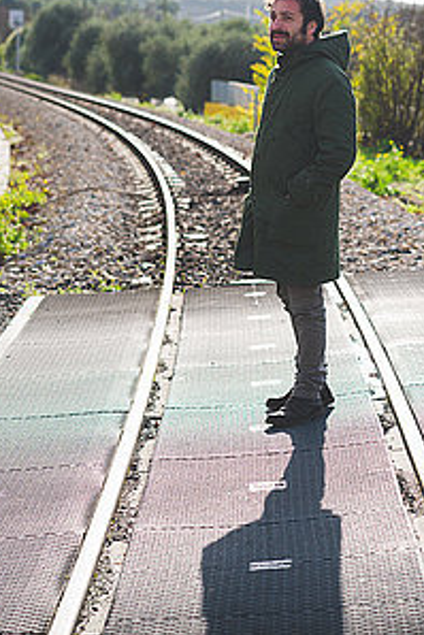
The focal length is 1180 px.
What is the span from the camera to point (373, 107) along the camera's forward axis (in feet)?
74.2

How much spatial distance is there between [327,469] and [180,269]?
505 cm

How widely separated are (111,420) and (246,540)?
168 centimetres

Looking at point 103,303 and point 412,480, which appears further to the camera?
point 103,303

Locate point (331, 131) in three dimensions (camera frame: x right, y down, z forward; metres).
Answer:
(0.54, -0.85, 5.32)

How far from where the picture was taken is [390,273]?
31.9 feet

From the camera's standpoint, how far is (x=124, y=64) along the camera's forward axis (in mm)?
73354

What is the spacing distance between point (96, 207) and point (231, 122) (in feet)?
49.4

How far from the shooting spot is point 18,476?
5490 millimetres

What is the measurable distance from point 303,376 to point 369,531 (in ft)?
4.72

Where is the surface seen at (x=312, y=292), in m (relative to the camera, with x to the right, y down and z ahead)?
(0.49, -0.12, 5.78)

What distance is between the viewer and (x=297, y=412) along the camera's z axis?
19.5ft

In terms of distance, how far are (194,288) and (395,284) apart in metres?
1.59

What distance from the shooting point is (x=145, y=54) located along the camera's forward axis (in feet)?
228

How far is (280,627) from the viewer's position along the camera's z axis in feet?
13.1

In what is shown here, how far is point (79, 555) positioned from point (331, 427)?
1.77 meters

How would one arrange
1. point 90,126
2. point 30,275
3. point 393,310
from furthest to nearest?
point 90,126, point 30,275, point 393,310

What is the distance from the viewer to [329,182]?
5.39m

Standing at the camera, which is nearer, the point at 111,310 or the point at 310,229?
the point at 310,229

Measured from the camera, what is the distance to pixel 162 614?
4.12 m

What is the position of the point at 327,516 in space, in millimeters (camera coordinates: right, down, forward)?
(469, 808, 4827)

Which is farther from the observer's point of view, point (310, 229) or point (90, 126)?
point (90, 126)

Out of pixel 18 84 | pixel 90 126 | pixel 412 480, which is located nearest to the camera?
pixel 412 480
